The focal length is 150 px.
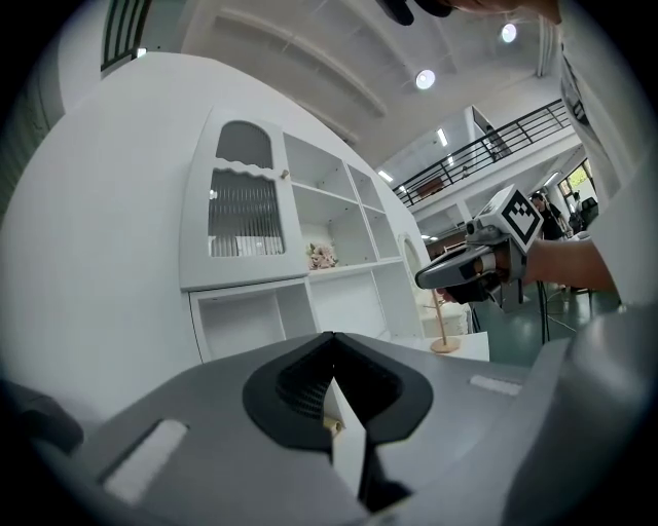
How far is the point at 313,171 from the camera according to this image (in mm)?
796

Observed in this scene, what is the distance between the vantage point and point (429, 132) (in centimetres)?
353.9

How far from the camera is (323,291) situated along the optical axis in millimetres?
726

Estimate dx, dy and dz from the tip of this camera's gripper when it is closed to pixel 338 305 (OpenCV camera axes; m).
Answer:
(0.033, 0.170, 0.650)

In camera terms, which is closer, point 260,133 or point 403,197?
point 260,133

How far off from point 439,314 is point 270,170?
36.27 inches

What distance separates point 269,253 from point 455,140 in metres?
6.654

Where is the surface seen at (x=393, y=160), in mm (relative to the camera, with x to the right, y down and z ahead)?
(2179, -3506, 4636)

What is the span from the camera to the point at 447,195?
3158 millimetres

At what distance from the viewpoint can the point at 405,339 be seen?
85.0 centimetres

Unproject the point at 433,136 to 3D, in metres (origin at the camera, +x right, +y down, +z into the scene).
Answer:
(3.333, -4.073, 3.661)

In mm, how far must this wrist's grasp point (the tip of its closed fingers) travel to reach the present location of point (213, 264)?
282

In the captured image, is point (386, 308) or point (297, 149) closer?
point (297, 149)

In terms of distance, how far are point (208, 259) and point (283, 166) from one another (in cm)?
37.6

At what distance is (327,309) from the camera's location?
2.331 ft

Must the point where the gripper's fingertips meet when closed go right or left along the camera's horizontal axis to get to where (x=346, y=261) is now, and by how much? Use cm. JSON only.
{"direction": "right", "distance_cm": 7.7}

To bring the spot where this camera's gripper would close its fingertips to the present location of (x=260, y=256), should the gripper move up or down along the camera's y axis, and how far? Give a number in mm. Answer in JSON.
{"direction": "up", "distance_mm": 64}

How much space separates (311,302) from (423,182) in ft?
16.204

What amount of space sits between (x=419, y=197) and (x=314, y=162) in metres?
4.493

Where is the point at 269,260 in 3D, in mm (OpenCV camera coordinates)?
(-139, -2, 341)

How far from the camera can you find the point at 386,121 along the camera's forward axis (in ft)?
12.198

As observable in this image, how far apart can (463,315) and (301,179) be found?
4.844ft

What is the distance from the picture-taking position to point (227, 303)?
1.472ft

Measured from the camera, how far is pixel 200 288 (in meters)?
0.237

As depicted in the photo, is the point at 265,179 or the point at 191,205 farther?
the point at 265,179

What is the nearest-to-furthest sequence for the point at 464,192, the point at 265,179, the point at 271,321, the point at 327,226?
the point at 265,179
the point at 271,321
the point at 327,226
the point at 464,192

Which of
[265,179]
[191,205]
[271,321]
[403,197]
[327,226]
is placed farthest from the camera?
[403,197]
